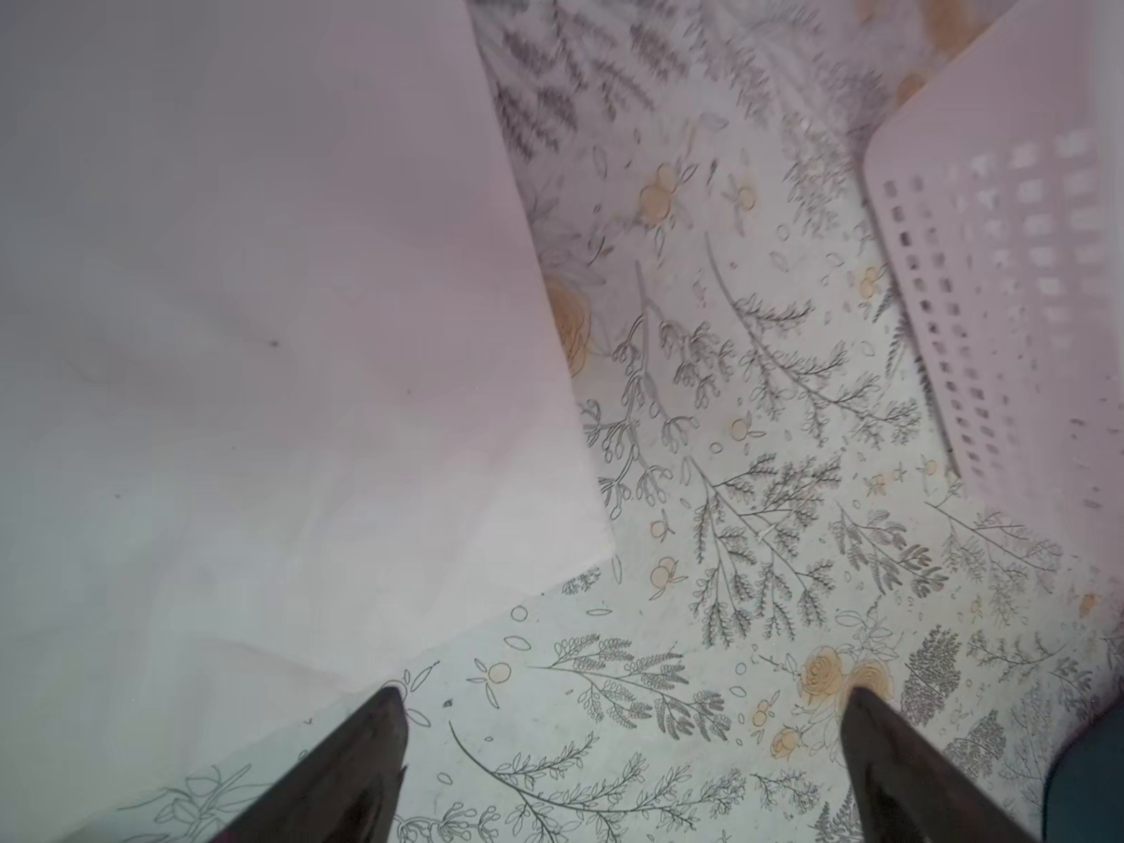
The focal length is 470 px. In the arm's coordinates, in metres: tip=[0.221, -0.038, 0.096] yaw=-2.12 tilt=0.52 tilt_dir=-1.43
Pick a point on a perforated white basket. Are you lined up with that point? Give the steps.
Perforated white basket: at (1093, 185)
Spot straight below the gripper: (523, 553)
Offset right in the picture ≈ 0.135 m
Offset up in the picture ≈ 0.109 m
Picture right, in the arm's axes = (cos(yaw), sin(yaw)) = (cos(-2.12), sin(-2.12)) = (-0.522, -0.853)
Picture up, in the arm's axes = (-sin(yaw), cos(yaw)) = (0.853, -0.522)
Move = offset right * picture right + offset up * picture up = 0.135 * (-0.522, -0.853) + 0.109 * (0.853, -0.522) = (0.023, -0.172) m
New position = tip + move = (0.221, -0.038) + (0.023, -0.172) = (0.244, -0.210) m
Length of the move = sqrt(0.023^2 + (-0.172)^2) = 0.174 m
Lined up (within 0.02 m)? 0.174 >= 0.02, so no
